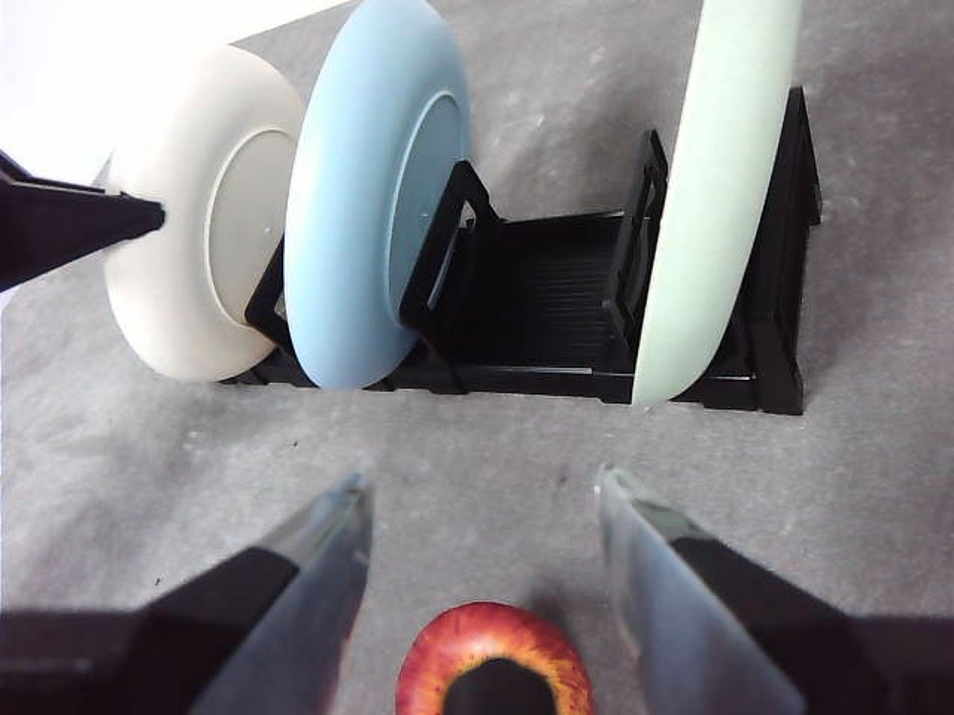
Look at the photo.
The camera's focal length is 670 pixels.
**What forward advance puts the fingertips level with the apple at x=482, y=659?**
71 mm

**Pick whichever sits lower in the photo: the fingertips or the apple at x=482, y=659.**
the apple at x=482, y=659

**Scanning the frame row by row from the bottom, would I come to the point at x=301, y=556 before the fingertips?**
yes

